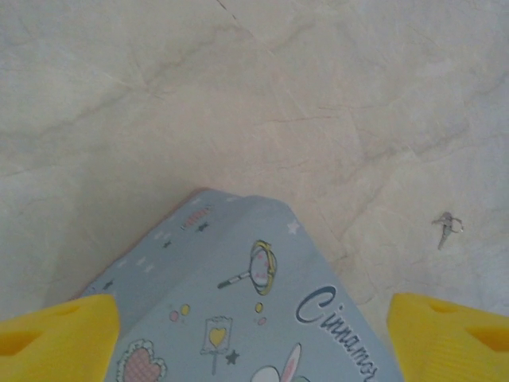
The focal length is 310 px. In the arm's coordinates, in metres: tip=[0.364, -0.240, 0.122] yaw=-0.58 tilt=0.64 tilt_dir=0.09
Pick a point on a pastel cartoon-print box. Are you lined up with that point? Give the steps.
Pastel cartoon-print box: pixel (227, 294)
Spot straight below the gripper: (217, 284)
Error right in the picture ≈ 0.003 m
Error up in the picture ≈ -0.005 m
Picture right, in the arm's axes = (cos(yaw), sin(yaw)) = (cos(-0.58), sin(-0.58)) = (0.836, -0.548)
Picture up, in the arm's axes = (-sin(yaw), cos(yaw)) = (0.548, 0.836)
Move = error right × picture right + error up × picture up = 0.003 × (0.836, -0.548) + (-0.005) × (0.548, 0.836) = (0.000, -0.006) m
Goal = tip + move = (0.364, -0.240) + (0.000, -0.006) = (0.364, -0.246) m
Distance to move = √(0.000² + (-0.006)²) = 0.006 m
Lined up (within 0.02 m)? 0.006 < 0.02, so yes
